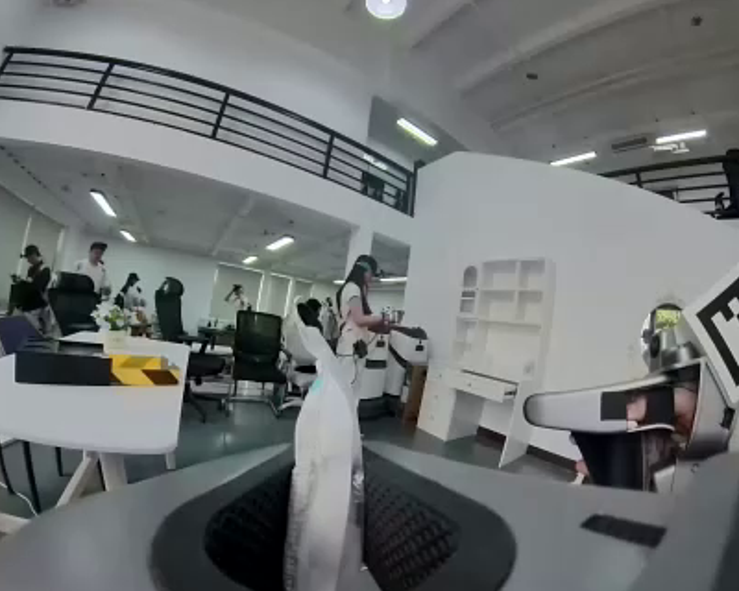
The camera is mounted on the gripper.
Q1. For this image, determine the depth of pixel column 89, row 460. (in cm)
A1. 62.3 centimetres

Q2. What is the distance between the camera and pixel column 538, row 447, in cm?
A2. 243.8 centimetres

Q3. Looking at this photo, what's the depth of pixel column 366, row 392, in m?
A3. 2.836 metres

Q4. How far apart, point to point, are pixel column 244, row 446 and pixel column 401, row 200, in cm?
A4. 410.8 centimetres

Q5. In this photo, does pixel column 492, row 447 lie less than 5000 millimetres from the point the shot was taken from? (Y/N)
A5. Y

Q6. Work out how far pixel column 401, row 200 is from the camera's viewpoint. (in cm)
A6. 451.3 centimetres

